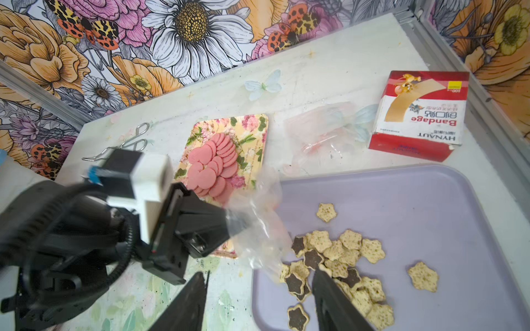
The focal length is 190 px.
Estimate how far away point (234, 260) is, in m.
0.319
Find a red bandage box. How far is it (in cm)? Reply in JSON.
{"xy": [418, 125], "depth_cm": 28.0}
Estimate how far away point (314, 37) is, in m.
0.554
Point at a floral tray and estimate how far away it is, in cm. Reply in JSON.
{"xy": [245, 129], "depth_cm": 44.0}
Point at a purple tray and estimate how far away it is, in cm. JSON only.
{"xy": [413, 207], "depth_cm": 27.1}
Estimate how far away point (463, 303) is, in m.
0.215
